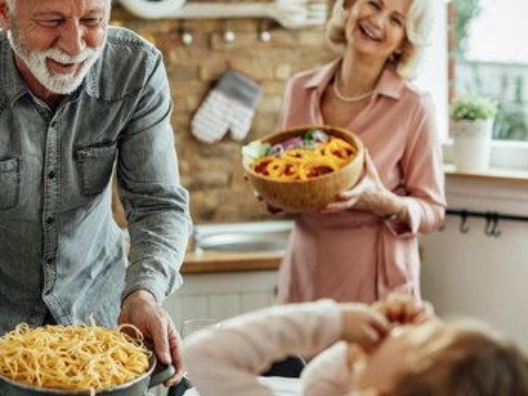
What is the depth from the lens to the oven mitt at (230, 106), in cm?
496.5
